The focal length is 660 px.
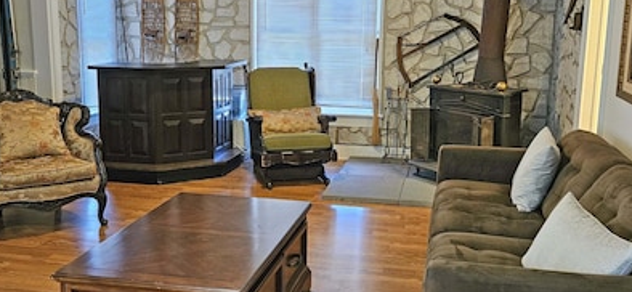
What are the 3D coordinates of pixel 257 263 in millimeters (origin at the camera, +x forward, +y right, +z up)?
(2427, -216, -431)

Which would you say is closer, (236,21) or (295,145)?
(295,145)

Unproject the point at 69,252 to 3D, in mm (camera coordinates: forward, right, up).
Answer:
(3724, -1409, -611)

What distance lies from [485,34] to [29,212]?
3.70 metres

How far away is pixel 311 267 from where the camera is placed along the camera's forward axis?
3581 mm

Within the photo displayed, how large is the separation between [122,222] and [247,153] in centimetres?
212

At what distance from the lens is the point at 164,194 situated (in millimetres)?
4991

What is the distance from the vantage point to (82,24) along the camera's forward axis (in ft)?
19.1

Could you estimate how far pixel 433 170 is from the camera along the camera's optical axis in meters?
5.44

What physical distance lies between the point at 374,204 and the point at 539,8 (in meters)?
2.36

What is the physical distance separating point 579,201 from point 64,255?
2.67m

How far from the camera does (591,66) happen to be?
425 cm

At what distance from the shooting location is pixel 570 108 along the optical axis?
4794 mm

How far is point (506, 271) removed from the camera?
196cm

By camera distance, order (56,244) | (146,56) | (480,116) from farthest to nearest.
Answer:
1. (146,56)
2. (480,116)
3. (56,244)

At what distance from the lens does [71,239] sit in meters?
3.93

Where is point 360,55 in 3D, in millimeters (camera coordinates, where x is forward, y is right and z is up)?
(6174, 405, 843)

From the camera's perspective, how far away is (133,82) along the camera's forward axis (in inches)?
204

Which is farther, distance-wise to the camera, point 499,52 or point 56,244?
point 499,52

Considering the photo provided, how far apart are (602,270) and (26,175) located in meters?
3.15

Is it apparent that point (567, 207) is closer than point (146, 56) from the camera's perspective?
Yes

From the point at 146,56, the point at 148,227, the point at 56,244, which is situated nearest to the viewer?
the point at 148,227

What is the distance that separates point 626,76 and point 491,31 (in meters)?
2.18
